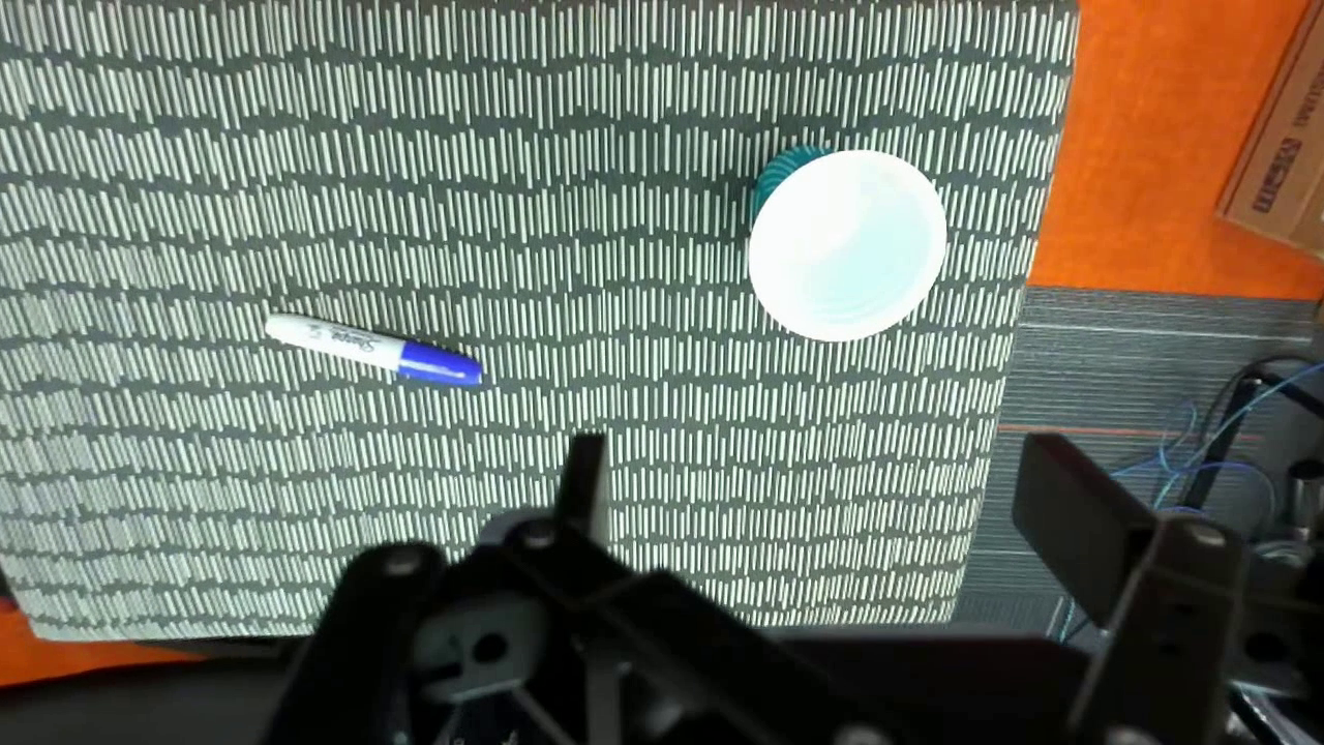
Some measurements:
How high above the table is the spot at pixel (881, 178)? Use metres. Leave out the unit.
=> 0.116
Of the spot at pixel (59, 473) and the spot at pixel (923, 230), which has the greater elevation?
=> spot at pixel (923, 230)
